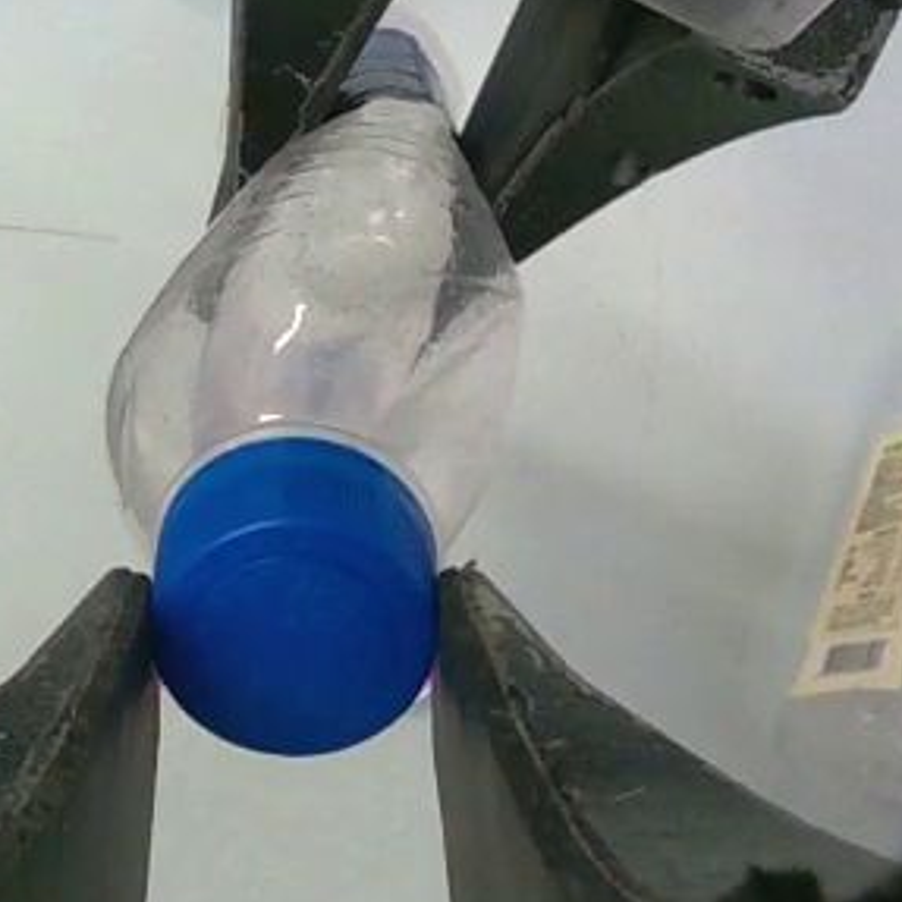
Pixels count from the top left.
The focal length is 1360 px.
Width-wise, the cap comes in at 0.028 m.
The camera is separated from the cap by 0.132 m.
